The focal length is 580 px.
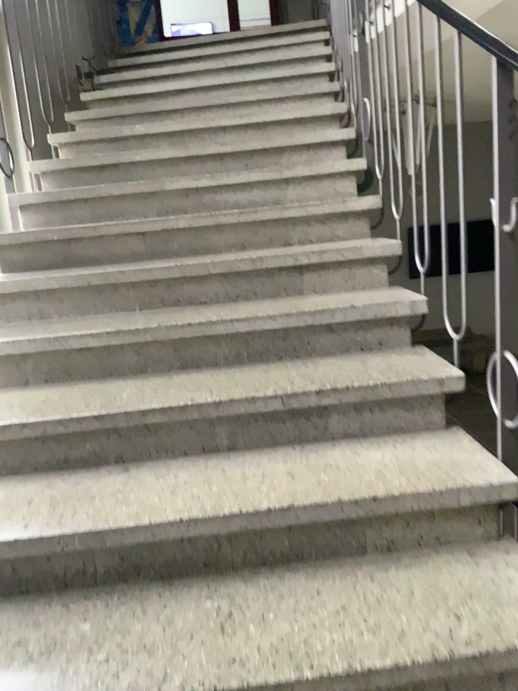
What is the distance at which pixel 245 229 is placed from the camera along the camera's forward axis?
2344 mm

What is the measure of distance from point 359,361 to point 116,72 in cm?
330

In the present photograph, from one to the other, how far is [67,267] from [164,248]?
1.27 feet

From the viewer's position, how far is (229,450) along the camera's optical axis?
1.57 metres

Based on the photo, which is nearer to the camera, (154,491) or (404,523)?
(404,523)

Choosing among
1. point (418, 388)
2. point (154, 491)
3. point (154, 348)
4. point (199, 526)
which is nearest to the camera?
point (199, 526)

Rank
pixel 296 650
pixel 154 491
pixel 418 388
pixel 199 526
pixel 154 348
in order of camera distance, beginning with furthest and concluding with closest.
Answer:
1. pixel 154 348
2. pixel 418 388
3. pixel 154 491
4. pixel 199 526
5. pixel 296 650

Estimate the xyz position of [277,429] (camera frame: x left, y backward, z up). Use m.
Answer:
(-0.05, -1.54, -0.24)

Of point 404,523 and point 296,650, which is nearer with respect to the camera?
point 296,650

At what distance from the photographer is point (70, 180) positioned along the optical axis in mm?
2863

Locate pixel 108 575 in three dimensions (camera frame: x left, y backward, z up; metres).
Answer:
(0.34, -1.29, -0.53)

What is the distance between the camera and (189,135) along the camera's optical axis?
315 centimetres

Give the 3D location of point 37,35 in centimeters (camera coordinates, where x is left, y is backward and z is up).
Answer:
(115, -300, 158)

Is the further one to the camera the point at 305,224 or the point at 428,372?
the point at 305,224

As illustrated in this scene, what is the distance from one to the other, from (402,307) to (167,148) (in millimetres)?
1759

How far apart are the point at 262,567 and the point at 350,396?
493mm

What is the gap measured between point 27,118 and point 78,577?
2264 mm

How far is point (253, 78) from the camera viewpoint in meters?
3.69

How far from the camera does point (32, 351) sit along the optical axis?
181cm

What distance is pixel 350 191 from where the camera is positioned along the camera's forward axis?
257 cm

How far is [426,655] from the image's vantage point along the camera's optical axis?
101 centimetres

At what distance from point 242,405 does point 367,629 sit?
63cm

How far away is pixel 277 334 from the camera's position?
182 centimetres
